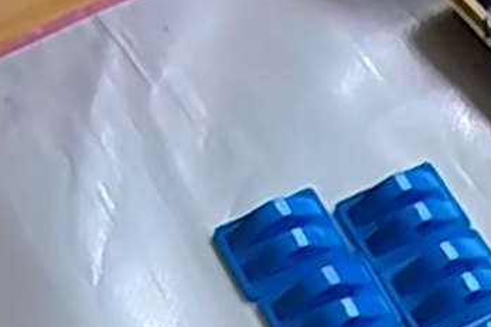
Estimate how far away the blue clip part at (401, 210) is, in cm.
41.7
